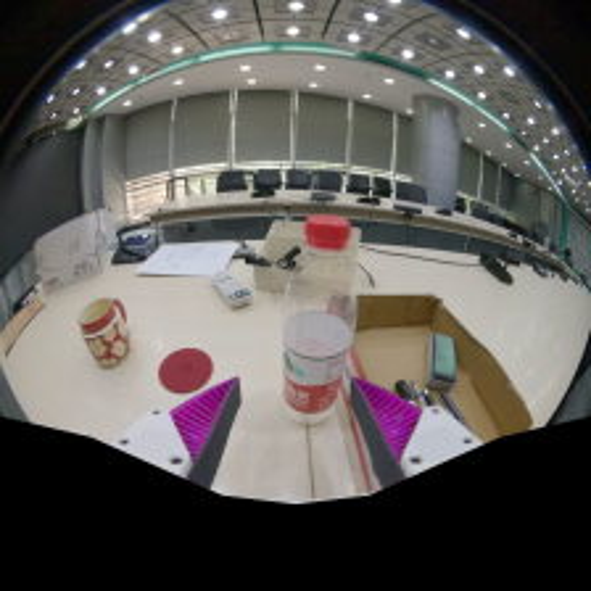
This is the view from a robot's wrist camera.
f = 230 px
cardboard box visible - True.
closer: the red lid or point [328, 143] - The red lid.
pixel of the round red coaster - [186, 370]
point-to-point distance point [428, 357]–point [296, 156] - 530.8 cm.
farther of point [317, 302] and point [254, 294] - Point [254, 294].
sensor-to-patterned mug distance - 26.0 cm.
